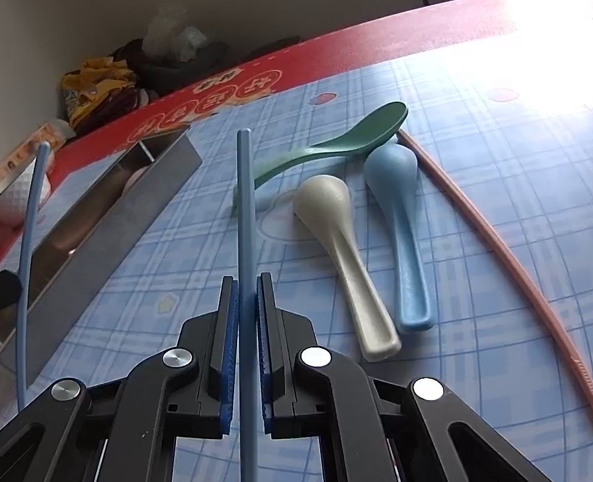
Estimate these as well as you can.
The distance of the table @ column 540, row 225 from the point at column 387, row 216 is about 0.087 m.
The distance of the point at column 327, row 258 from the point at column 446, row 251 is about 0.065 m.
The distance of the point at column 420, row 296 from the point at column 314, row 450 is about 0.078 m.
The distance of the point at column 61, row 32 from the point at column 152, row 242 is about 1.216 m.
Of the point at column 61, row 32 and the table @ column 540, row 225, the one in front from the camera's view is the table @ column 540, row 225.
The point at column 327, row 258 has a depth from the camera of 0.198 m.
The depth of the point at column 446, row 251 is 0.170 m.
